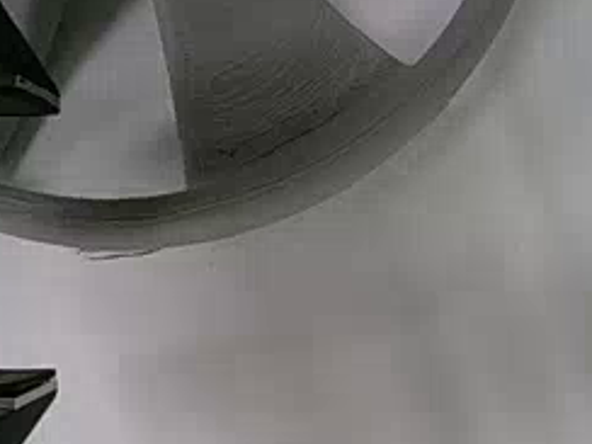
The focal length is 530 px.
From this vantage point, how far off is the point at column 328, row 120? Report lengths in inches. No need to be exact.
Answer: Roughly 7in
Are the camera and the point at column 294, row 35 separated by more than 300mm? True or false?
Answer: False
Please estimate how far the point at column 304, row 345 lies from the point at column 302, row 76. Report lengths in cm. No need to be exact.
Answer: Roughly 10cm
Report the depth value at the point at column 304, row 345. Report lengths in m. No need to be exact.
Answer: Roughly 0.20m
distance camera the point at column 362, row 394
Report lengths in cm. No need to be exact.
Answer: Roughly 19cm
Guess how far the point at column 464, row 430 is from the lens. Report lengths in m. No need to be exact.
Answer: Roughly 0.19m
